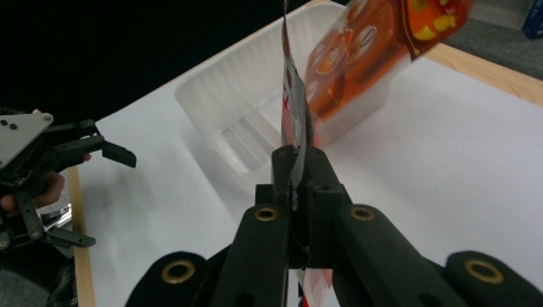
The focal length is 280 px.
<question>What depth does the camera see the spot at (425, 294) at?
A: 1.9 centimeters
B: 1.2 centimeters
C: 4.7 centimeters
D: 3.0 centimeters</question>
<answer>C: 4.7 centimeters</answer>
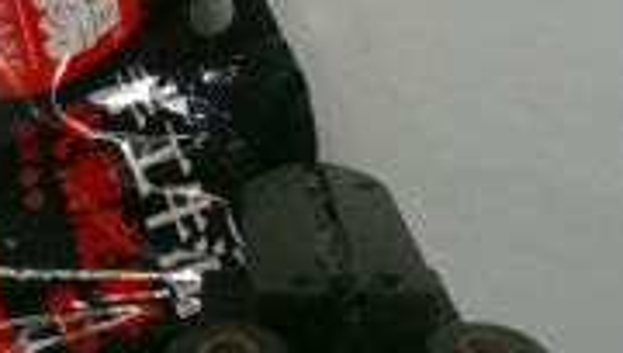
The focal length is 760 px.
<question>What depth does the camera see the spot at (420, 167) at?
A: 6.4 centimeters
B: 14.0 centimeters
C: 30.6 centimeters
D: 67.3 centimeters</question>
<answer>B: 14.0 centimeters</answer>
